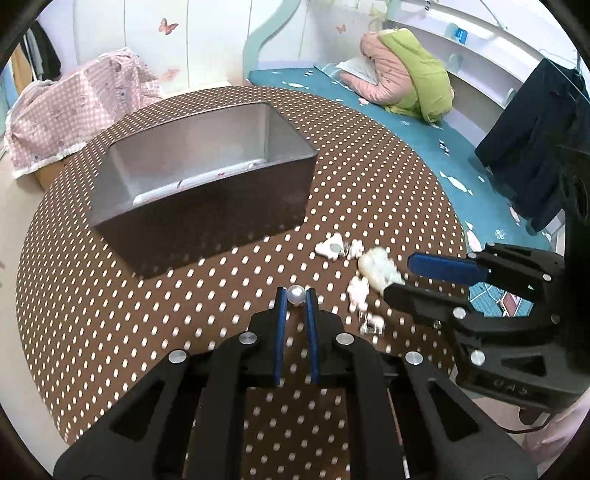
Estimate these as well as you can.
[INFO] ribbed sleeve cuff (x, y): no ribbed sleeve cuff in this image
[INFO] lens-to-tin @ (207, 185) distance: 10.8 centimeters
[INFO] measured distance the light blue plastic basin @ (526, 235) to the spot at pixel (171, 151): not visible
[INFO] farther from lens, the spot at pixel (477, 316) or the spot at pixel (267, 235): the spot at pixel (267, 235)
[INFO] the pearl vs the spot at pixel (315, 218) closest: the pearl
